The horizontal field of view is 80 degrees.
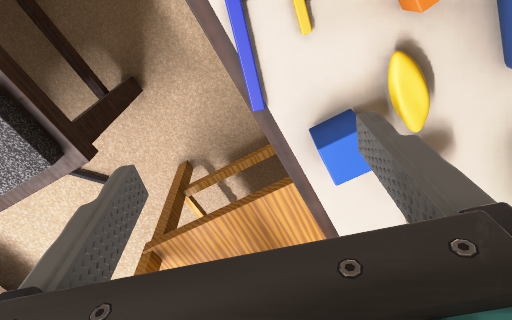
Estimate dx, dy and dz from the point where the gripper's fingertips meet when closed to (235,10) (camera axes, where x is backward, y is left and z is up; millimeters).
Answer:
(-114, 13, 130)

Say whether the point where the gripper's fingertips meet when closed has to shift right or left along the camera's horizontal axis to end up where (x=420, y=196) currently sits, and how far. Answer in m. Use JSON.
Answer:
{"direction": "right", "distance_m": 0.055}

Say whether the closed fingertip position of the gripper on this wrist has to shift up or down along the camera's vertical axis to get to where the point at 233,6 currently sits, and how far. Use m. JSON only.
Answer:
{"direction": "up", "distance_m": 0.132}

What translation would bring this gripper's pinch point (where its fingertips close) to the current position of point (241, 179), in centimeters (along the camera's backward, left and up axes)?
(-112.0, 5.6, -8.3)

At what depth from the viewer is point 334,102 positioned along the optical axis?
320 mm

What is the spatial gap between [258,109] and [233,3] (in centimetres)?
10.0

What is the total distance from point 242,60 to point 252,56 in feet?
0.033

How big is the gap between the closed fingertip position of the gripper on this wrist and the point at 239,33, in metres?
0.168

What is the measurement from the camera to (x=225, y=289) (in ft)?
0.195

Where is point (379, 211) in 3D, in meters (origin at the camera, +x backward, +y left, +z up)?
(-0.396, -0.161, -0.067)

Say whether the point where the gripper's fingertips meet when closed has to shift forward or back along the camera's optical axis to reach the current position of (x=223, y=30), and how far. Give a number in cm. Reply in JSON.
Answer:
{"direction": "forward", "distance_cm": 12.9}

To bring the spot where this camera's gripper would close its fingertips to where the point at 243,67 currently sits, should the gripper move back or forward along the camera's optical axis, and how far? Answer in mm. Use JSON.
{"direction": "forward", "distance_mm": 139}

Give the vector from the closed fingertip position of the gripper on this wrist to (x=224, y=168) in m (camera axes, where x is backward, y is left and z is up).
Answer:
(-0.886, 0.103, -0.031)

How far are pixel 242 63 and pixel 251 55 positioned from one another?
0.011 meters

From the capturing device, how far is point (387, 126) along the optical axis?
12.6 cm

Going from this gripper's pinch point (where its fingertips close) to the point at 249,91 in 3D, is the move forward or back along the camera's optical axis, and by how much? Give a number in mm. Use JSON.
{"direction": "forward", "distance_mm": 151}

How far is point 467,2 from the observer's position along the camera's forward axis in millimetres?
277

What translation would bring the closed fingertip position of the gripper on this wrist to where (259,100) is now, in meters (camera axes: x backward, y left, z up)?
(-0.156, -0.008, 0.059)

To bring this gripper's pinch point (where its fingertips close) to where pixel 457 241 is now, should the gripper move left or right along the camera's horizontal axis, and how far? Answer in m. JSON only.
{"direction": "right", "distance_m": 0.043}

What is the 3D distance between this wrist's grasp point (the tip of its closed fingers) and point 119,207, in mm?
62
